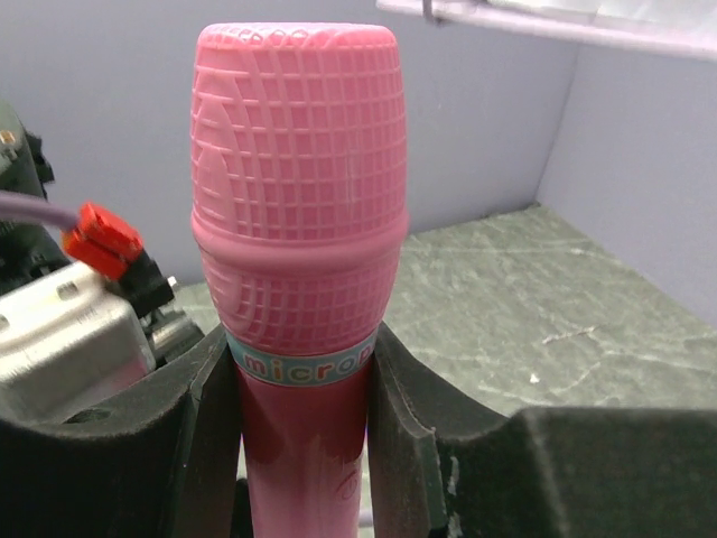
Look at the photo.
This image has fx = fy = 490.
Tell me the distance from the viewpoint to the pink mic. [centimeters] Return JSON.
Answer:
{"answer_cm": 8.3}
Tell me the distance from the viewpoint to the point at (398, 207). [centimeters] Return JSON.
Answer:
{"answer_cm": 9.4}
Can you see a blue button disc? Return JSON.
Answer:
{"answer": false}
